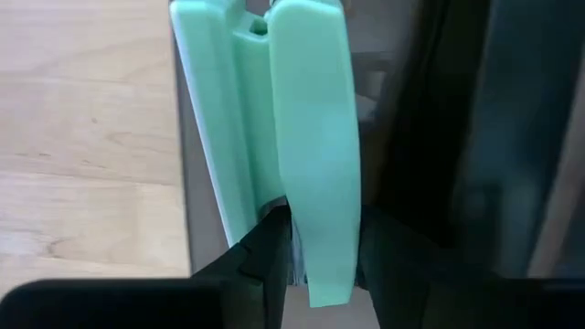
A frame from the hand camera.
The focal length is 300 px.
**Which one's nearer, the pale green stapler at <306, 137> or pixel <541, 215>? Answer in a sentence.**
The pale green stapler at <306, 137> sits closer.

**Say which is nearer to the lens: pixel <65, 244> or pixel <208, 39>. Answer in a sentence.**
Pixel <208, 39> is nearer.

**the depth at pixel <71, 119>, in centimeters? Tell me briefly.**
Maybe 14.1cm.

**What distance separates pixel <159, 253> from the camera, in centimeters? Tell me briefly.**
15.8cm, roughly.

**Pixel <159, 253> is how far from the pale green stapler at <306, 137>, in centimeters? Tell me briefly.**
Straight line: 12.1cm.

